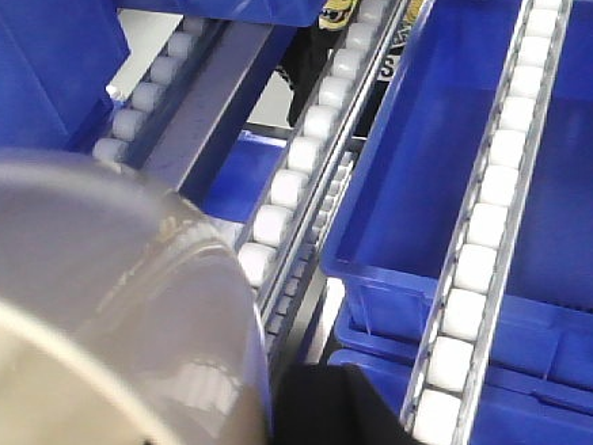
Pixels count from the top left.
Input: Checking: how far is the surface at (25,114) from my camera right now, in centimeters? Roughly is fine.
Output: 54 centimeters
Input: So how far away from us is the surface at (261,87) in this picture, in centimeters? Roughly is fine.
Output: 60 centimeters
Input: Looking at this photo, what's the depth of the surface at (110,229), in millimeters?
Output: 97 millimeters
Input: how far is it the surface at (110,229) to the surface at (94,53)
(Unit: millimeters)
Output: 562 millimeters
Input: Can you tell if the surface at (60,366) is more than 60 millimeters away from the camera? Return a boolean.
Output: true
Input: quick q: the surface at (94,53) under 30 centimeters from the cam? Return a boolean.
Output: false
